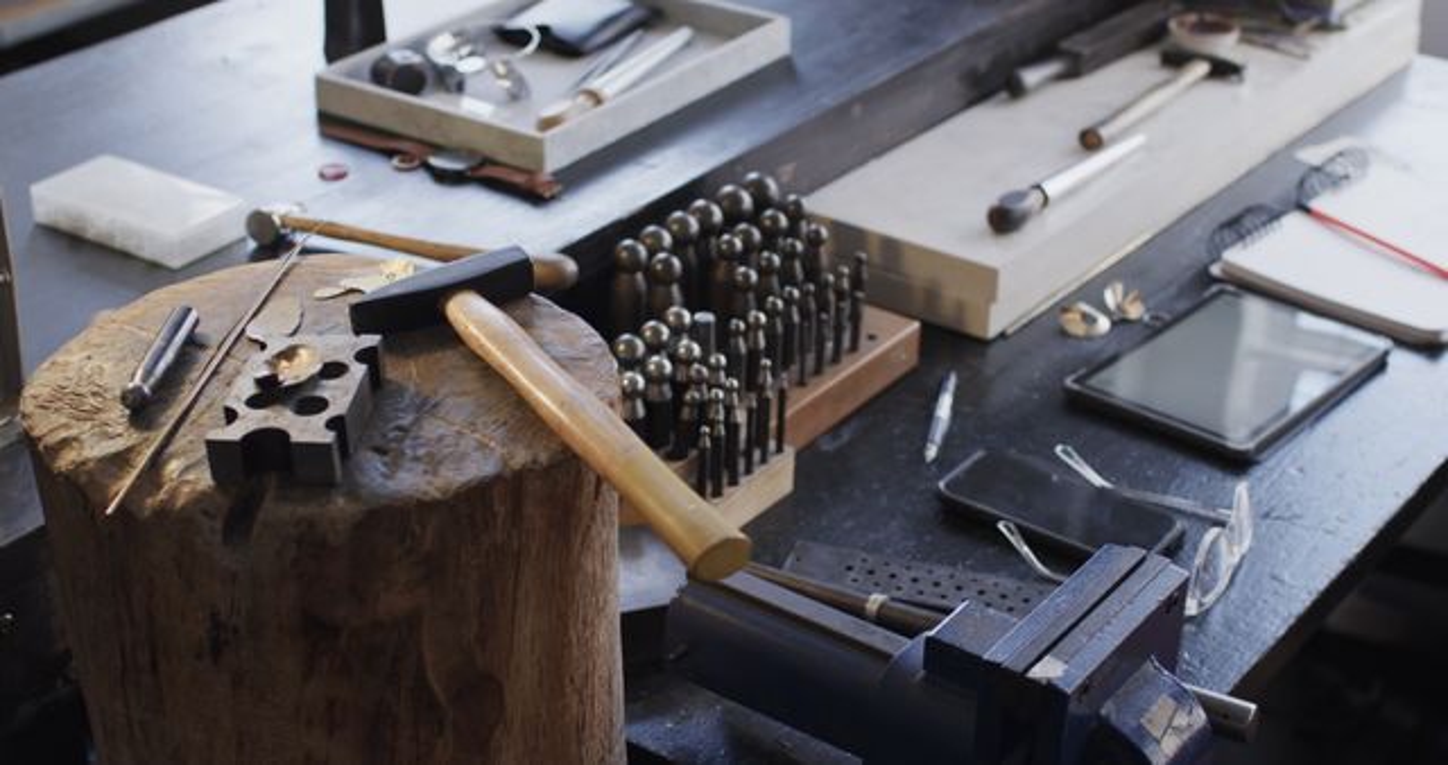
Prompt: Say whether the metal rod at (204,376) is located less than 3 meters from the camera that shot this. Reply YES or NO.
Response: YES

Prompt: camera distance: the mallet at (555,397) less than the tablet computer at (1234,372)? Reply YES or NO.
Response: YES

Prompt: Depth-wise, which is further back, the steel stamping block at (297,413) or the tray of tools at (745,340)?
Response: the tray of tools

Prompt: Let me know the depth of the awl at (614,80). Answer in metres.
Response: 2.35 meters

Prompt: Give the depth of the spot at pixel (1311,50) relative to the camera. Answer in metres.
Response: 2.66 meters

